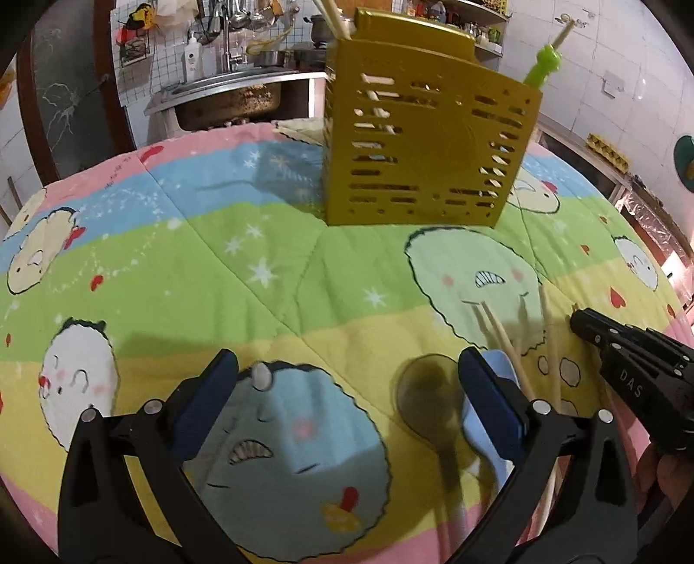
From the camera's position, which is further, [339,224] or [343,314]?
[339,224]

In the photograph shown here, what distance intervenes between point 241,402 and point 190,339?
0.152 ft

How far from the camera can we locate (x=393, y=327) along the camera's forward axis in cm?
13.9

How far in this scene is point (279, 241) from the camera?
0.17 m

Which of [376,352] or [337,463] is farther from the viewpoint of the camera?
[376,352]

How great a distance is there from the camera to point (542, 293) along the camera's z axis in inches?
6.49

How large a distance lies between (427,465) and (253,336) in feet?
0.35

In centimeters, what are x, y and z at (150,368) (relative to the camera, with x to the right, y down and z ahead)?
(-10.7, 5.1, 11.1)

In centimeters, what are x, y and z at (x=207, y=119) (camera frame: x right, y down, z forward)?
(-52.4, -58.8, 77.9)

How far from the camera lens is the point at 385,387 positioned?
0.391 ft

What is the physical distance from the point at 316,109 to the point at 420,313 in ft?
3.51

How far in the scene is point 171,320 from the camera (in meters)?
0.13

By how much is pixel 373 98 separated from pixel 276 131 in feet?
0.68

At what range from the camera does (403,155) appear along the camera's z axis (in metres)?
0.16

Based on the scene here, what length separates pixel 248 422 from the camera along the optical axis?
104 mm

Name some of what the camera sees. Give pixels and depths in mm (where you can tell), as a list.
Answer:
- green-handled utensil (541,65)
- blue spoon (475,424)
- sink (229,100): 760 mm
- gold slotted utensil holder (427,147): 155 mm
- dark metal spoon (427,390): 118 mm

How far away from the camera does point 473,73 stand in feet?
0.38

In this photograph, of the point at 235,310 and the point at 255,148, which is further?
the point at 255,148
